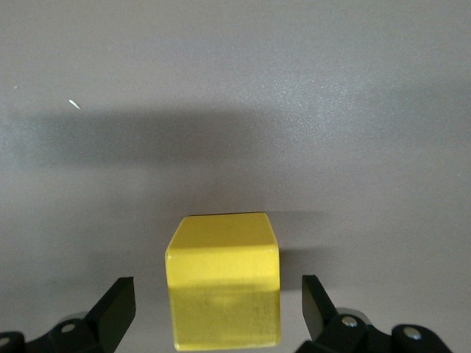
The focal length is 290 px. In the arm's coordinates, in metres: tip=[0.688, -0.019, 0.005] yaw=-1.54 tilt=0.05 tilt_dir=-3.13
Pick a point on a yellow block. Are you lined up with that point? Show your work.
Yellow block: at (221, 257)
Where the gripper would land: (218, 281)
Gap right in the picture: about 0.004 m
Gap up in the picture: about 0.031 m
Picture right, in the arm's axes = (cos(yaw), sin(yaw)) = (cos(-1.54), sin(-1.54)) = (0.031, -1.000)
Picture up, in the arm's axes = (-sin(yaw), cos(yaw)) = (1.000, 0.031)
Move = gap right * picture right + gap up * picture up = 0.004 * (0.031, -1.000) + 0.031 * (1.000, 0.031) = (0.031, -0.003) m
Target = tip + move = (0.688, -0.019) + (0.031, -0.003) = (0.719, -0.022) m
Distance to move = sqrt(0.031^2 + (-0.003)^2) = 0.031 m
Lined up (within 0.02 m)? 0.031 >= 0.02, so no
